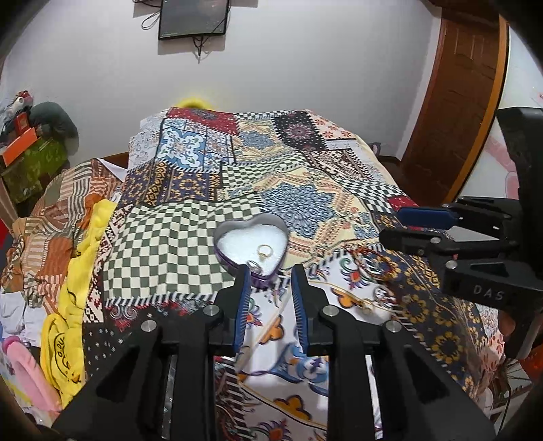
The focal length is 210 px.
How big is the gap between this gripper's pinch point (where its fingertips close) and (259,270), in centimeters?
11.4

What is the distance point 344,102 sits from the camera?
4.674ft

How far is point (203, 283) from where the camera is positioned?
250mm

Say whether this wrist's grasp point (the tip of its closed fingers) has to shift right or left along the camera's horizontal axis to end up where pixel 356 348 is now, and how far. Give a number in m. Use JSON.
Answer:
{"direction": "right", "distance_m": 0.028}

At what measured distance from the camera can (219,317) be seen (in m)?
0.074

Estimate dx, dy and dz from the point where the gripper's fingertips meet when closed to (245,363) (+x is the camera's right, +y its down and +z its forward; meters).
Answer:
(-0.027, 0.113, 0.043)

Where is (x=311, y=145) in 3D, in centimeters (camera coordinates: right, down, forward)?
(13.1, -24.7, 66.2)

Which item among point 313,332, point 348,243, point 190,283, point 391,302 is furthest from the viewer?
point 348,243

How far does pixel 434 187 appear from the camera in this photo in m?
1.496

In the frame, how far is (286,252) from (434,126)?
210.2 centimetres

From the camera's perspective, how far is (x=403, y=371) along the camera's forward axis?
0.041 m

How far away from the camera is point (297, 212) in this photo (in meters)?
0.338

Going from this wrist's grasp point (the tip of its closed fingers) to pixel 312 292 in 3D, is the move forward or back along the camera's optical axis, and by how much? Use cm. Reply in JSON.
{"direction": "back", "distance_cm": 3.8}

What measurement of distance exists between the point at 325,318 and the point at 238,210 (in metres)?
0.282

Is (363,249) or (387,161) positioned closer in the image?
(363,249)

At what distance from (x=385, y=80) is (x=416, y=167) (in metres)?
0.926

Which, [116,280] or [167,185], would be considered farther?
[167,185]

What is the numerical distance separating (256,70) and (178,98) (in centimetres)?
53.5

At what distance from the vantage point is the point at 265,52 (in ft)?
3.347

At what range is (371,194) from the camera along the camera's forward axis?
1.266ft

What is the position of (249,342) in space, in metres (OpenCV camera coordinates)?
(-0.024, 0.131, 0.193)

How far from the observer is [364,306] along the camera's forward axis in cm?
20.1

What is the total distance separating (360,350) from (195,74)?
56.36 inches

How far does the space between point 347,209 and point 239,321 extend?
0.286 metres

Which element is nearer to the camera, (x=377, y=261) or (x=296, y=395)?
(x=296, y=395)

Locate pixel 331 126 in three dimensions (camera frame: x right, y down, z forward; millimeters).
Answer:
(223, -347, 711)

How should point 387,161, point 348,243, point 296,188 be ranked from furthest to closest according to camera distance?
1. point 387,161
2. point 296,188
3. point 348,243
